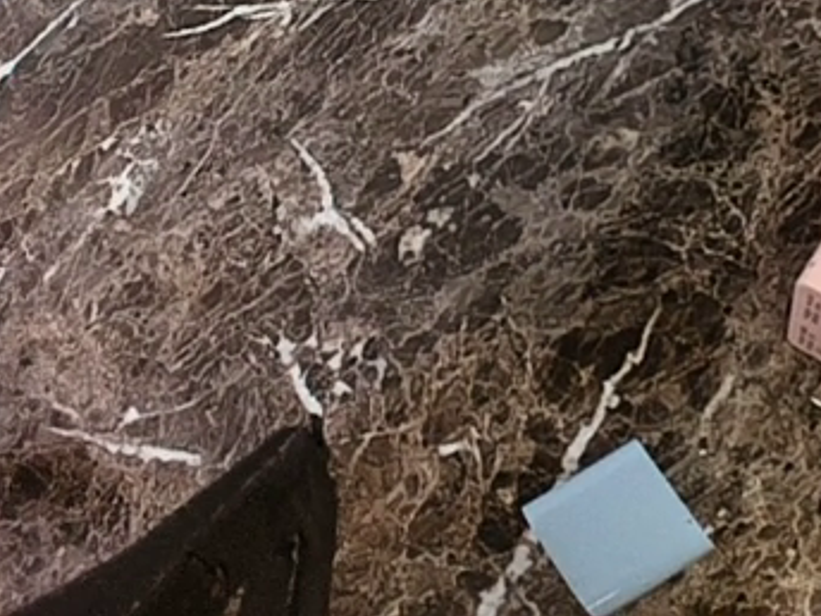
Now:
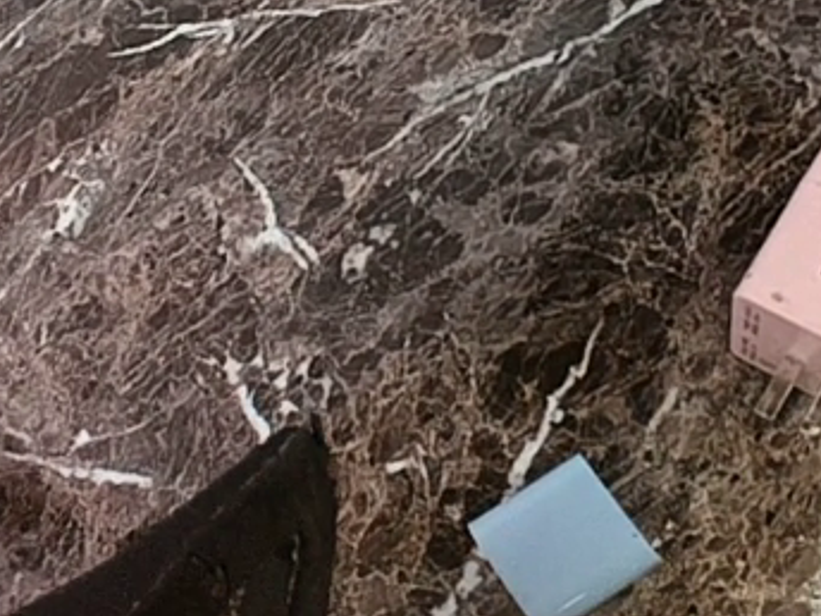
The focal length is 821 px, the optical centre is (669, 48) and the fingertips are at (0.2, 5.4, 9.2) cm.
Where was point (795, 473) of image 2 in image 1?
out of view
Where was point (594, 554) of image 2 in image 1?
[644, 541]
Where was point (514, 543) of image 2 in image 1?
[565, 527]
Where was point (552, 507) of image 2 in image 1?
[603, 493]
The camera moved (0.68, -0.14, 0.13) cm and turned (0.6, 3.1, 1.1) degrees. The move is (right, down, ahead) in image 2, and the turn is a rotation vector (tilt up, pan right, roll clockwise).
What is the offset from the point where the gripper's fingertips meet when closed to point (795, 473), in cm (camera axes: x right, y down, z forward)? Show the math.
Match in image 1: out of view, so can't triangulate
Depth by eye ≈ 23.7 cm
Right of the camera ≈ 4.1 cm
Down from the camera ≈ 13.6 cm
Offset = (right, down, depth) - fingertips = (4.1, 13.6, 23.7) - (0.2, 5.4, 9.2) = (3.9, 8.2, 14.5) cm
Is that point where the fingertips would close? no
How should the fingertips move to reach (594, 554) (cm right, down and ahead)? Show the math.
Match in image 1: (644, 541)
Lens distortion: too large to triangulate
Depth by eye ≈ 20.1 cm
Right of the camera ≈ -2.1 cm
Down from the camera ≈ 14.3 cm
Offset = (right, down, depth) - fingertips = (-2.1, 14.3, 20.1) - (0.2, 5.4, 9.2) = (-2.3, 8.9, 10.9) cm
Is that point where the fingertips would close? no
